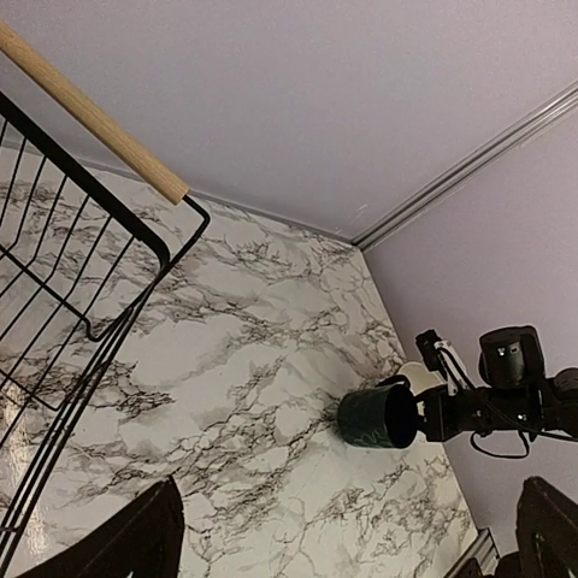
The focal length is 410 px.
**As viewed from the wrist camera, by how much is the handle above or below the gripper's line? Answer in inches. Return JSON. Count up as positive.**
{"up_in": 4.4}

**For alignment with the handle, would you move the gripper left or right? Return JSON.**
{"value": "left"}

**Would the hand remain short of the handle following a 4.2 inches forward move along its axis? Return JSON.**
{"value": true}

